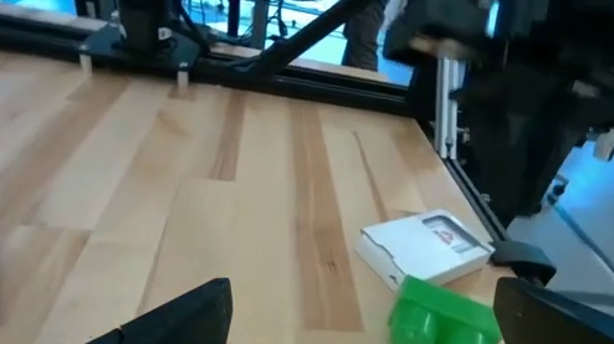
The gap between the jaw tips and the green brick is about 14.3 centimeters.
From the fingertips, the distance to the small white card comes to 19.6 centimeters.
